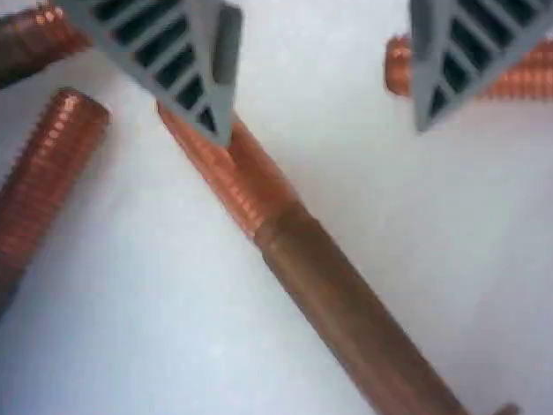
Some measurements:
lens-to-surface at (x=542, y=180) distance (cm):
15.1
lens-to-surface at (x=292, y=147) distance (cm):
14.6
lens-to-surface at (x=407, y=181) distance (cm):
15.0
